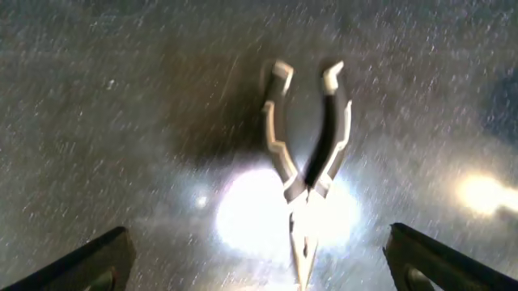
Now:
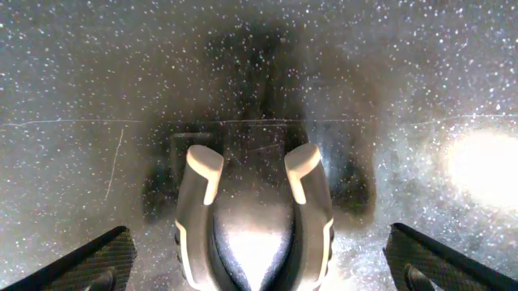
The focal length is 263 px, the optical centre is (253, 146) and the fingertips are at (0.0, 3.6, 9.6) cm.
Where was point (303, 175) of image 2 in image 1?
[337, 71]
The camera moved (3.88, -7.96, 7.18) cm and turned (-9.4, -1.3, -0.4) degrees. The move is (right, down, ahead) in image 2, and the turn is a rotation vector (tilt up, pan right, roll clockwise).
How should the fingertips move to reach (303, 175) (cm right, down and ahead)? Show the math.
Same point in image 1: (337, 71)
Lens distortion: small
Without the rotation = (337, 71) rotated by (9.4, 1.3, 0.4) degrees = (350, 21)
Shift in y = 21 − 175 = -154 px
Pixels from centre = 21 − 146 = -125 px
Depth = (focal length × move down − pixels from centre × move ahead) ÷ shift = (263 × (-7.96) − (-125) × 7.18) ÷ (-154) = (-2093.48 − (-897.5)) ÷ (-154) = -1195.98 ÷ (-154) = 7.8 cm
Right of the camera = (x − centre x) × depth ÷ focal length = (303 − 253) × 7.8 ÷ 263 = 1.5 cm
Down from the camera = (y − centre y) × depth ÷ focal length = (175 − 146) × 7.8 ÷ 263 = 0.9 cm
Offset = (right, down, depth) − fingertips = (1.5, 0.9, 7.8) − (0.0, 3.6, 9.6) = (1.5, -2.7, -1.8) cm
Would closing now pinch that exact spot? no
